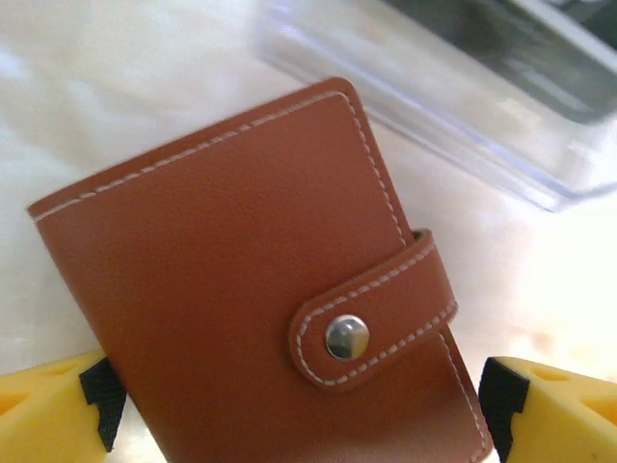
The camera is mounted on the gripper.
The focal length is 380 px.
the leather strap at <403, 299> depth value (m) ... 0.079
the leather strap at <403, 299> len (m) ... 0.038
